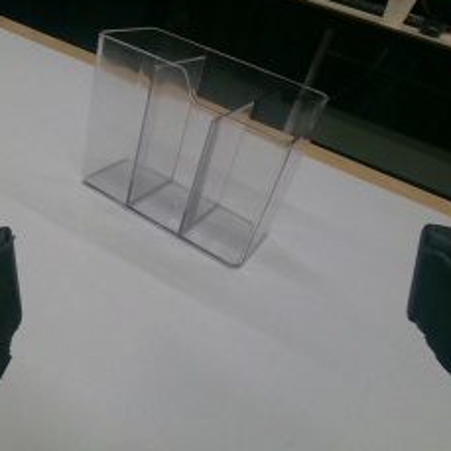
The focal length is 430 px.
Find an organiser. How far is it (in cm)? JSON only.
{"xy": [201, 121], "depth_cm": 23.1}
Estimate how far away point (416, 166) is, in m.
1.630
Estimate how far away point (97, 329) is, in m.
0.202
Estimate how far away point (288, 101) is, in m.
0.260
